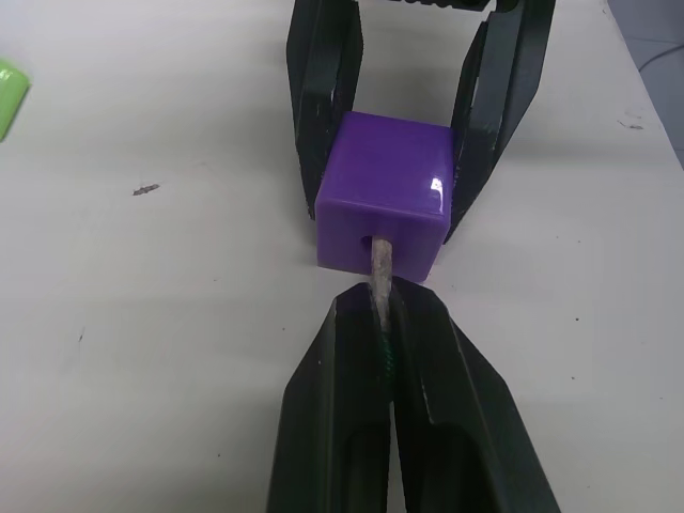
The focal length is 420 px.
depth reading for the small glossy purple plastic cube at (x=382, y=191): 0.090 m.
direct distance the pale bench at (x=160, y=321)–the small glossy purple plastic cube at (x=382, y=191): 0.062 m.
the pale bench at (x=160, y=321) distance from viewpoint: 0.103 m.
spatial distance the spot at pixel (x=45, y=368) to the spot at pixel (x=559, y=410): 0.118 m.
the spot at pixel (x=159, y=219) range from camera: 0.118 m.
